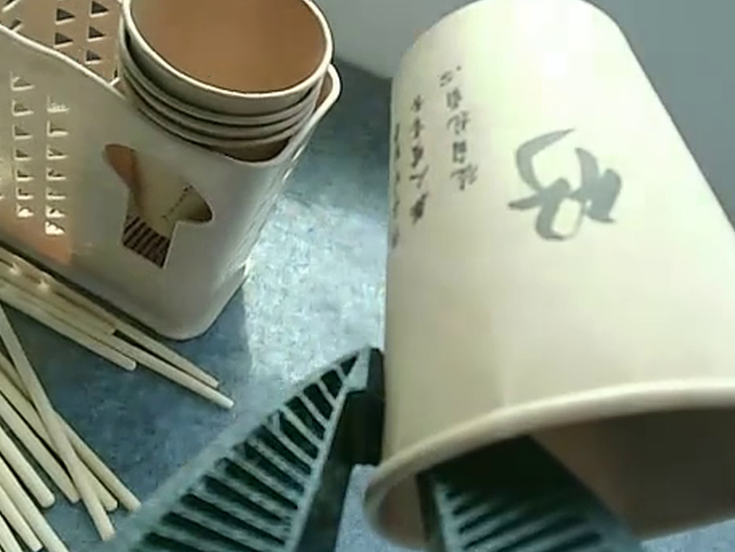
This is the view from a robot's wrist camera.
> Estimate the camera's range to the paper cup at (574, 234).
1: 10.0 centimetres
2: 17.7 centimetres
1: 10.0 centimetres
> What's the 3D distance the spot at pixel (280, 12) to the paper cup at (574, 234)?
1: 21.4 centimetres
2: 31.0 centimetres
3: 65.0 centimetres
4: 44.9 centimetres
1: 21.4 centimetres
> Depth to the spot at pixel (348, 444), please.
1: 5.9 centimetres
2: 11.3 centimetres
2: 11.3 centimetres
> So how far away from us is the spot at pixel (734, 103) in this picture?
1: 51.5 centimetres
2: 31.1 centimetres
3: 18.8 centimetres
1: 51.5 centimetres
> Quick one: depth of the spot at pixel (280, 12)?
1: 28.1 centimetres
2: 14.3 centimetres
1: 28.1 centimetres
